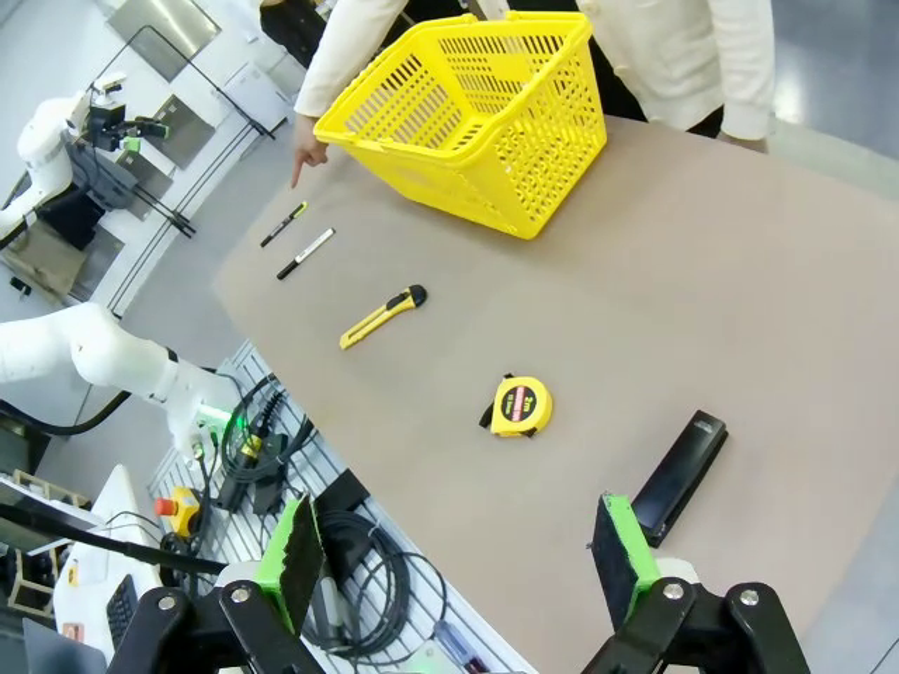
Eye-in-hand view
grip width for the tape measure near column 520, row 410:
60 mm
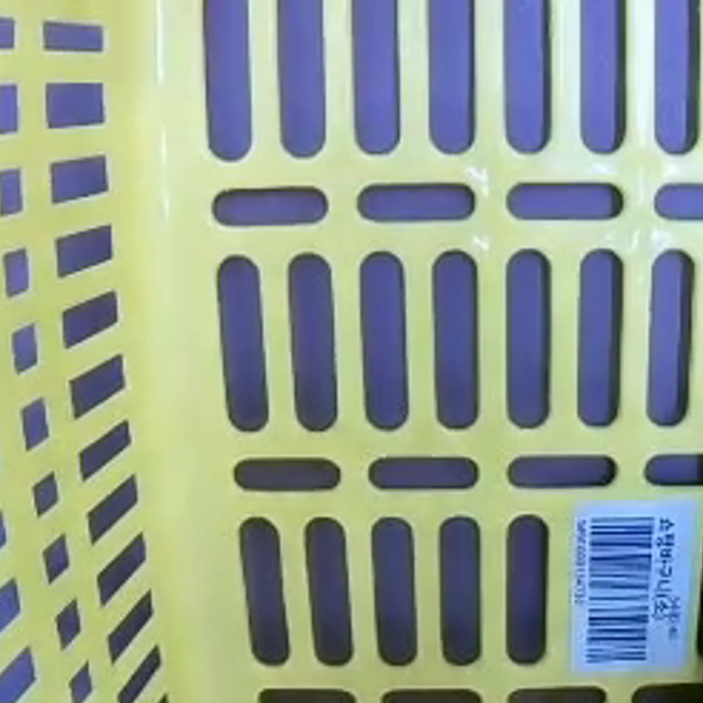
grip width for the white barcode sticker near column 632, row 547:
25 mm
